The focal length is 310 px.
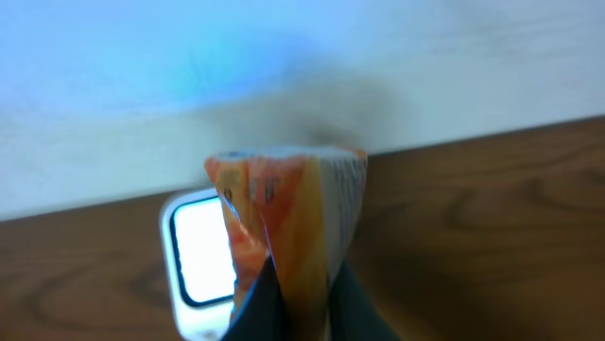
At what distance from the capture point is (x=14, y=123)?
28.1 cm

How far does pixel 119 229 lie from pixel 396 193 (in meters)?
0.32

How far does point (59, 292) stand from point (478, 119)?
495mm

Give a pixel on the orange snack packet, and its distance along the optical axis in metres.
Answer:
(287,208), 0.072 metres

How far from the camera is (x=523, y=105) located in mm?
349

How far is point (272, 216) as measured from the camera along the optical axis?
0.238ft

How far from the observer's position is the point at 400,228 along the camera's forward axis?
0.33 m

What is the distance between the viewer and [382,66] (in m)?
0.29

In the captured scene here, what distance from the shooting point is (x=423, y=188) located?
34.7 cm

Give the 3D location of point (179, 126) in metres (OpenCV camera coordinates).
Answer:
(-0.119, -0.042, 0.303)

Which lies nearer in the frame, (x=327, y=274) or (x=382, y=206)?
(x=327, y=274)

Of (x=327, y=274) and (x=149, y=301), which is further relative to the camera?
(x=149, y=301)

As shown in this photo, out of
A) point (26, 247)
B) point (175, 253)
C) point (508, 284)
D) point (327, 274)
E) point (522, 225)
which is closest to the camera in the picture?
point (327, 274)

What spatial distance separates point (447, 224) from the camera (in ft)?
1.07

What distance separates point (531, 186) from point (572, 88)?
0.12 m

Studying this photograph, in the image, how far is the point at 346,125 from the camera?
1.066 ft

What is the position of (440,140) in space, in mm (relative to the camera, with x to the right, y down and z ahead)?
(169, -34, 369)

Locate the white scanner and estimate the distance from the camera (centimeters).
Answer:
[200,254], 24.8 centimeters

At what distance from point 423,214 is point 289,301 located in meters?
0.29
